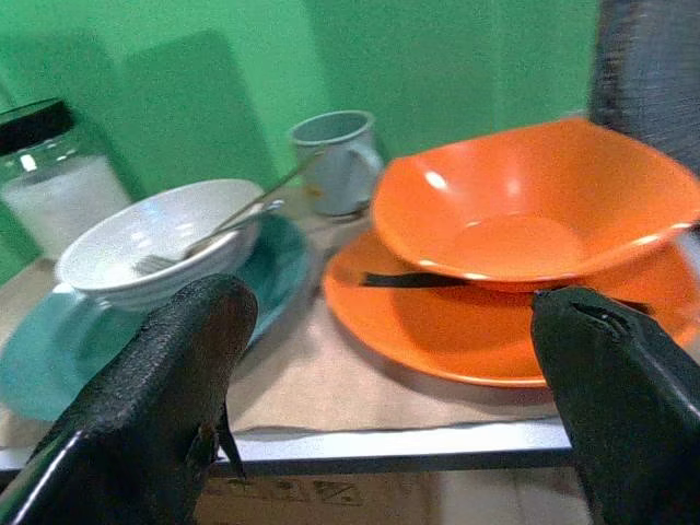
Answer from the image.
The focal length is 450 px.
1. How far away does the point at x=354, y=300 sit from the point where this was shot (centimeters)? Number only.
30.6
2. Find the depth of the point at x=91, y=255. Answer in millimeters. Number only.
363
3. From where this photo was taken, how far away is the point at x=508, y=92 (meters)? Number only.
0.445
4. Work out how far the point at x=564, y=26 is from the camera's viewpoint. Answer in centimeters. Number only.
41.2
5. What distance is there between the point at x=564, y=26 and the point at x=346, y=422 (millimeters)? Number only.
403
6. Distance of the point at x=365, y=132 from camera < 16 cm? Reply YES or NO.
NO
